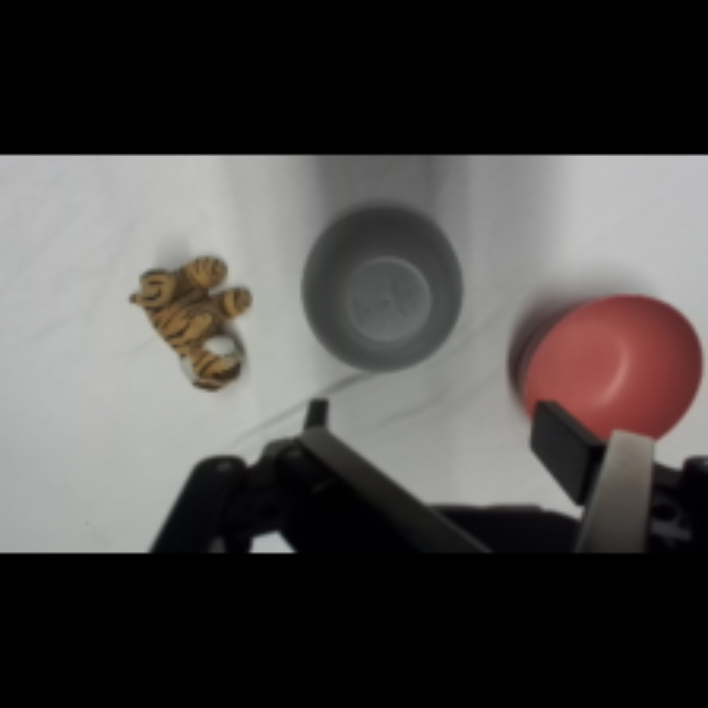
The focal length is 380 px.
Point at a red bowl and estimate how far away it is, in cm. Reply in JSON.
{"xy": [614, 361], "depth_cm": 44.4}
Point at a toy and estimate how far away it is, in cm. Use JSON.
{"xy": [194, 317], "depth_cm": 36.6}
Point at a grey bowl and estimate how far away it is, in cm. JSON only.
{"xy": [384, 289], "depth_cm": 36.1}
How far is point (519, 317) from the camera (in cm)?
43.4
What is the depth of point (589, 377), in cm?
45.0
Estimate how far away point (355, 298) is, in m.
0.364
